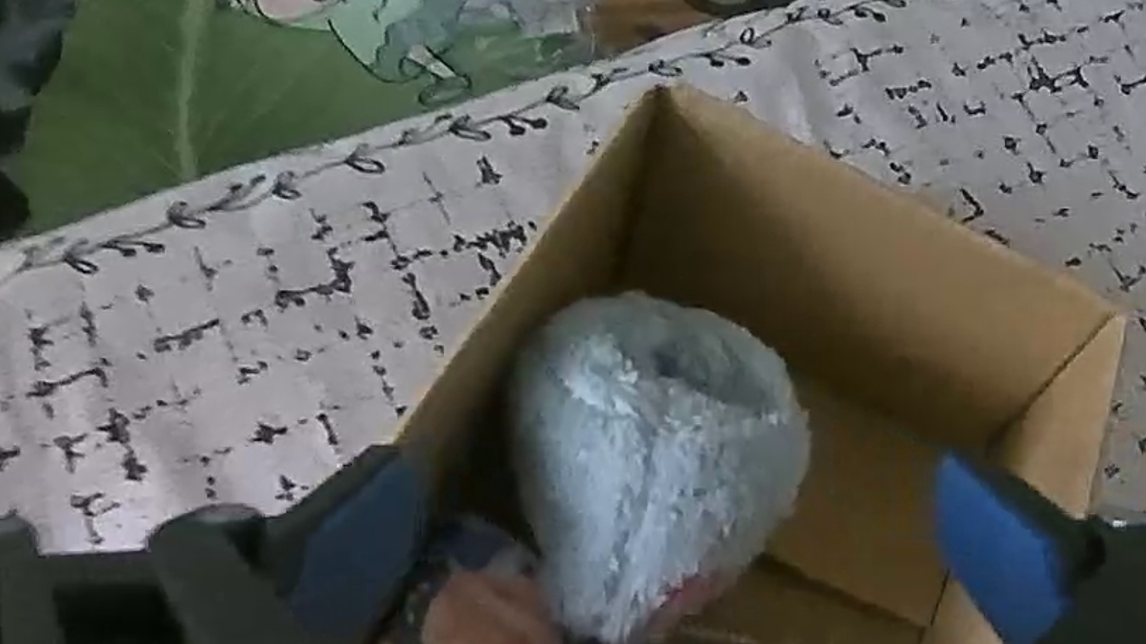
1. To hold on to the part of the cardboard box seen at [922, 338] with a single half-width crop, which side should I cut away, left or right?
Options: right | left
left
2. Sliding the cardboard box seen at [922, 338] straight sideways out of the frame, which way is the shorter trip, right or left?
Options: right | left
right
